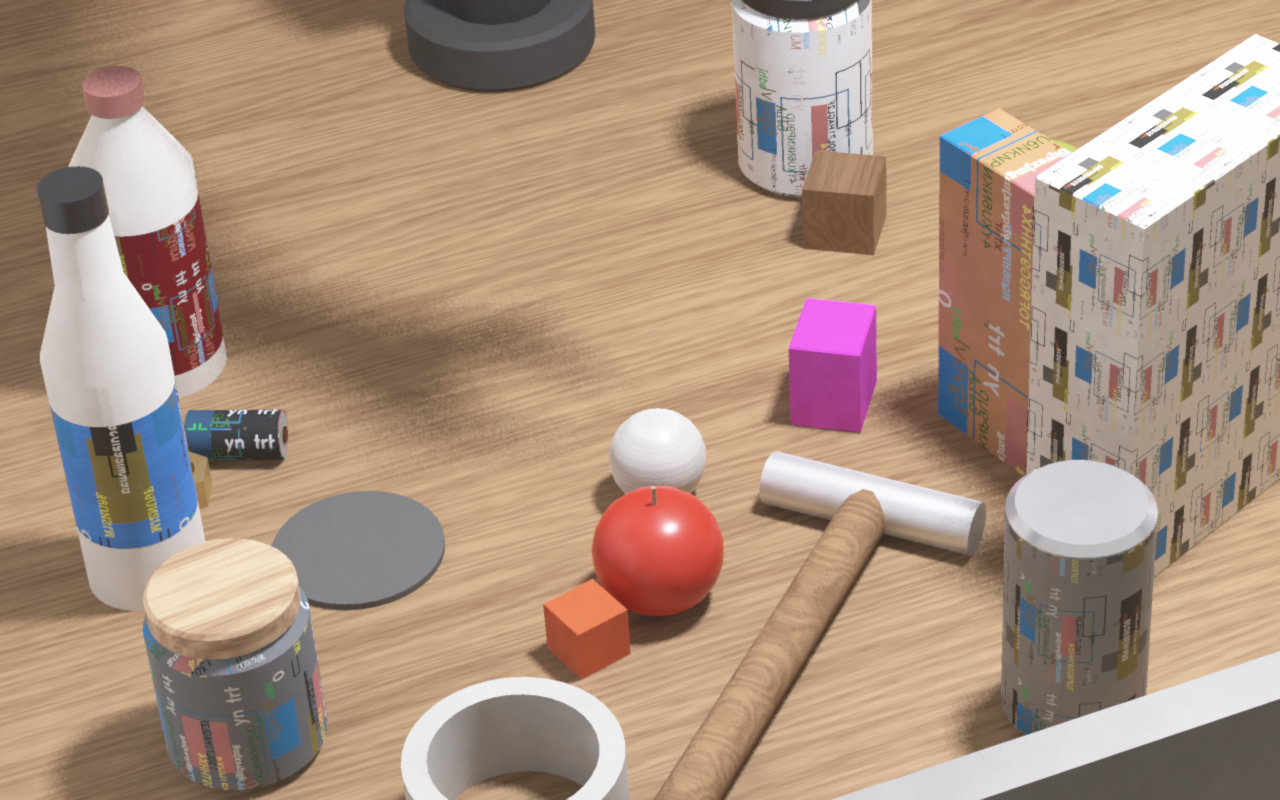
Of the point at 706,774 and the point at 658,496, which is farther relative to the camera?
the point at 658,496

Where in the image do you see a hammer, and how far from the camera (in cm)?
(812, 598), 142.8 cm

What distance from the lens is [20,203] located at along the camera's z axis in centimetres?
178.1

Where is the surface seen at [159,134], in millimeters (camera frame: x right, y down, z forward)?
(-247, -136, 1553)

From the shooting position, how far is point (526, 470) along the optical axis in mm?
1556

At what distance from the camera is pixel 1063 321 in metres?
1.387

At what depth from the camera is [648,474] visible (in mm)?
1497

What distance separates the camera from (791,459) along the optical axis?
1.509 meters

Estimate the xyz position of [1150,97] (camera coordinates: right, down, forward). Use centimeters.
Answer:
(30.4, -18.0, 180.3)

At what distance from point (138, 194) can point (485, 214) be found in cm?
26.1

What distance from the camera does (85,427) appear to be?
1.417 metres

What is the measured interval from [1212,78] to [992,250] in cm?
13.6

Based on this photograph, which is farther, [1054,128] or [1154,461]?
[1054,128]

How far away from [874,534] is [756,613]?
71 mm

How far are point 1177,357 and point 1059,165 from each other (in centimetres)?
10.7

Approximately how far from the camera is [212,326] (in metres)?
1.618

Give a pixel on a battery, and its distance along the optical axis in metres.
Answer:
(237, 434), 1.559 metres

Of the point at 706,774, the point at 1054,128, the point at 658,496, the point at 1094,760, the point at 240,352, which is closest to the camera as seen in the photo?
the point at 1094,760

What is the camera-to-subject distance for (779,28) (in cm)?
166.8
